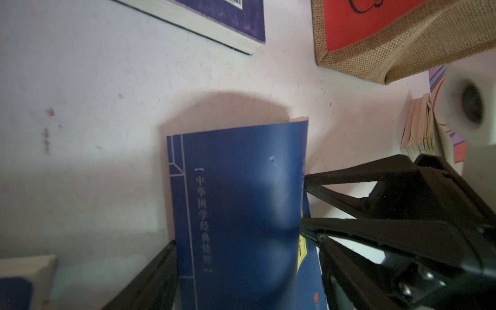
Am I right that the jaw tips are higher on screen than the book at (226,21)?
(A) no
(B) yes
(A)
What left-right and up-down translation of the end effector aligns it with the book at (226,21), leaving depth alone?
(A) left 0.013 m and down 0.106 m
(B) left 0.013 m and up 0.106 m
(B)
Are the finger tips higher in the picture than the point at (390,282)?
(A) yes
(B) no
(A)
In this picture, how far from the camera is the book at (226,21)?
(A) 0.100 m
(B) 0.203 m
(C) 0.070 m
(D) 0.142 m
(A)
